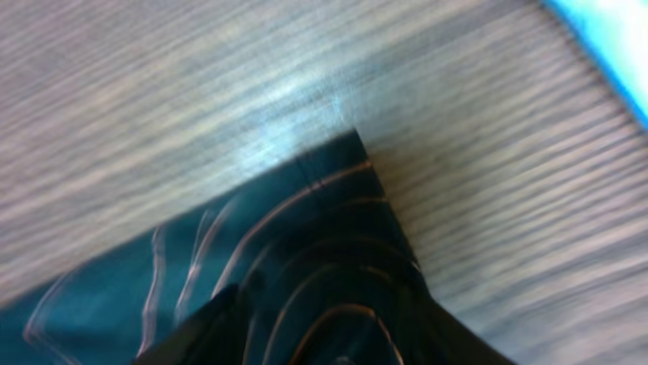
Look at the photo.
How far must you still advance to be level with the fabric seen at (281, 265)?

16mm

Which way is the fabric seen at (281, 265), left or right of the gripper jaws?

left

